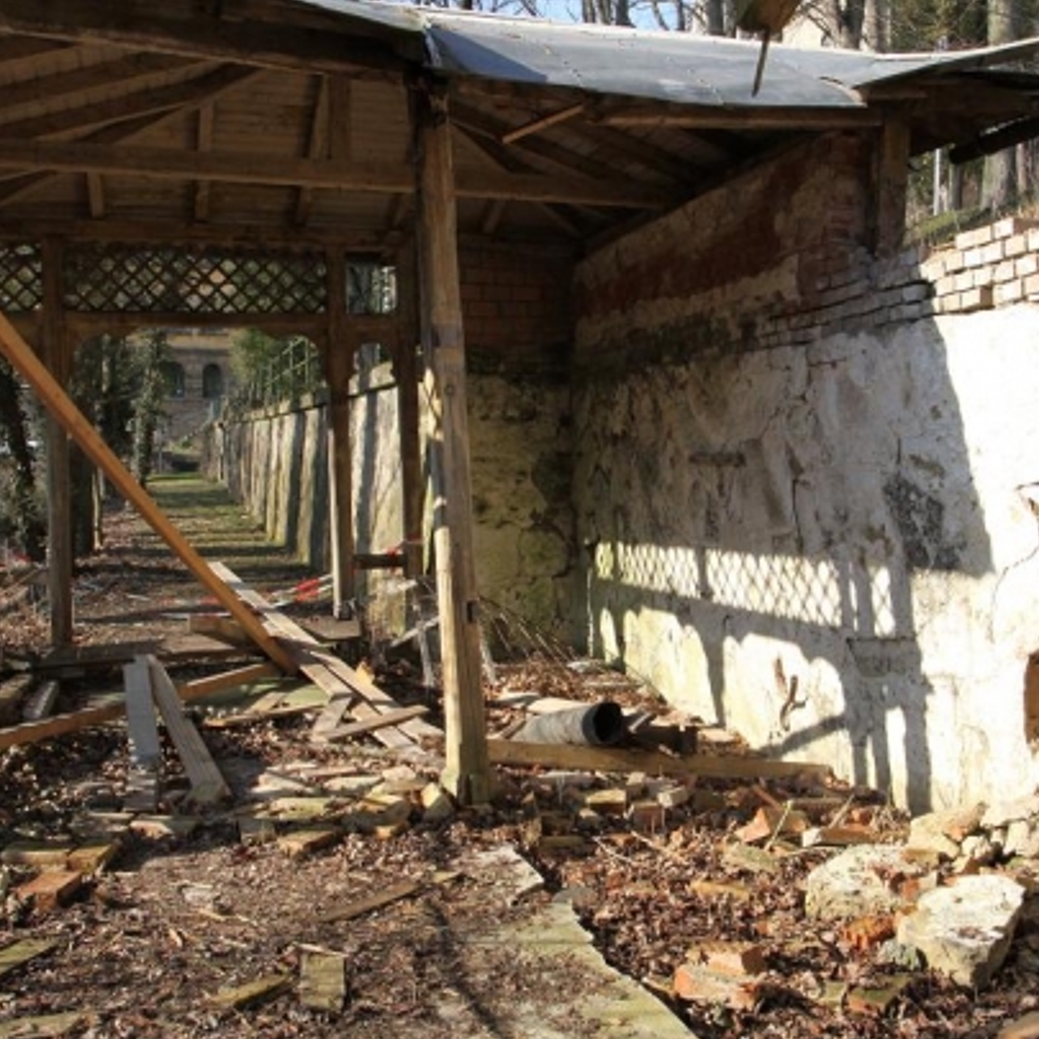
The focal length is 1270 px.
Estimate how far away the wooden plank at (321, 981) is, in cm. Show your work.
Edge pixels: (321, 950), (321, 1012)
True size ≈ 18.5 cm
Size in the image = 1012 − 950 = 62 px
Depth = focal length × true size / size in the image = 1270 × 18.5 / 62 = 379.0 cm
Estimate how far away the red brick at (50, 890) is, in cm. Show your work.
Edge pixels: (26, 904), (80, 872)
True size ≈ 21.9 cm
Size in the image = √((80 − 26)² + (904 − 872)²) = 63 px
Depth = focal length × true size / size in the image = 1270 × 21.9 / 63 = 441.5 cm
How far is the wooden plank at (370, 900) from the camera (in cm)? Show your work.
Edge pixels: (318, 923), (423, 882)
True size ≈ 40.4 cm
Size in the image = √((423 − 318)² + (923 − 882)²) = 113 px
Depth = focal length × true size / size in the image = 1270 × 40.4 / 113 = 454.1 cm
